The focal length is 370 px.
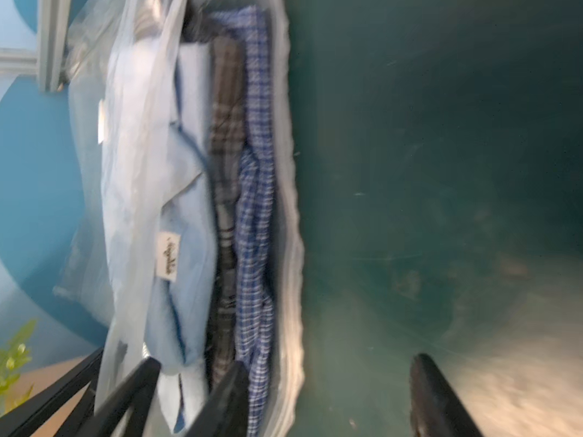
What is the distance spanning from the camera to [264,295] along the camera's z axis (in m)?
0.25

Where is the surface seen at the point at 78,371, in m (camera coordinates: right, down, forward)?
(-0.112, 0.075, 0.212)

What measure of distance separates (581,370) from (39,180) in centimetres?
86.5

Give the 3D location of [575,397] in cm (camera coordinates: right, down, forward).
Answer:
(8.9, 5.2, 11.4)

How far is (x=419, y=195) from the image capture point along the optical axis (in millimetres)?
148

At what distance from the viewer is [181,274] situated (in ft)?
0.81

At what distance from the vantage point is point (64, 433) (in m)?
0.18

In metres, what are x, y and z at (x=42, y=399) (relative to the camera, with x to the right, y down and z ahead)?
(-0.118, 0.079, 0.192)

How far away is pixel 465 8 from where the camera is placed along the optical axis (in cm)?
11.9

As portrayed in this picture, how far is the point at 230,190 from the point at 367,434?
14.6cm

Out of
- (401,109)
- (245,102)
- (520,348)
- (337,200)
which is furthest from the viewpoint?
(245,102)

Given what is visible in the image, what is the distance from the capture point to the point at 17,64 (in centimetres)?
70.4

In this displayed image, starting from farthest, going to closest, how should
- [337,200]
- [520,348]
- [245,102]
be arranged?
1. [245,102]
2. [337,200]
3. [520,348]

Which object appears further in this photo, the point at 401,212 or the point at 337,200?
the point at 337,200

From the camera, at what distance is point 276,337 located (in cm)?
25.8

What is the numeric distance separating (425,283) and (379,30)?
10.3 centimetres

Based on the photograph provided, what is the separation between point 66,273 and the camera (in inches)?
30.27

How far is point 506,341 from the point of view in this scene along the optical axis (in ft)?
0.42

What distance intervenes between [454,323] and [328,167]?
90 millimetres

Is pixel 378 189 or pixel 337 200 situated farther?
pixel 337 200

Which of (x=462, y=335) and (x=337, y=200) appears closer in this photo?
(x=462, y=335)

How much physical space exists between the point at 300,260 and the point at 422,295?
3.24 inches
